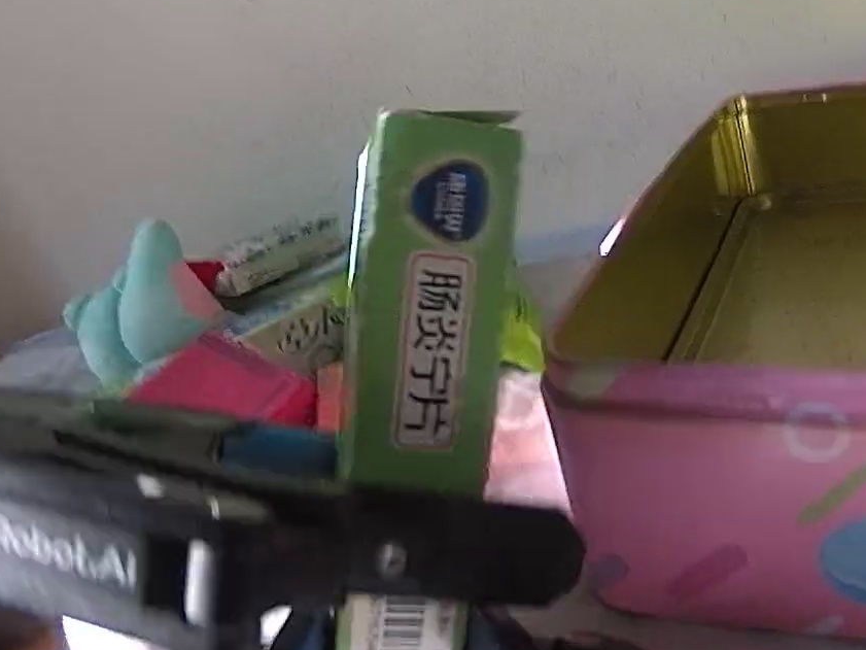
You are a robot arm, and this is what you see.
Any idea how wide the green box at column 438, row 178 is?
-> 0.021 m
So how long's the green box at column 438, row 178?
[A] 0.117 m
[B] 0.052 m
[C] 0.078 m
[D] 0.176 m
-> [B] 0.052 m
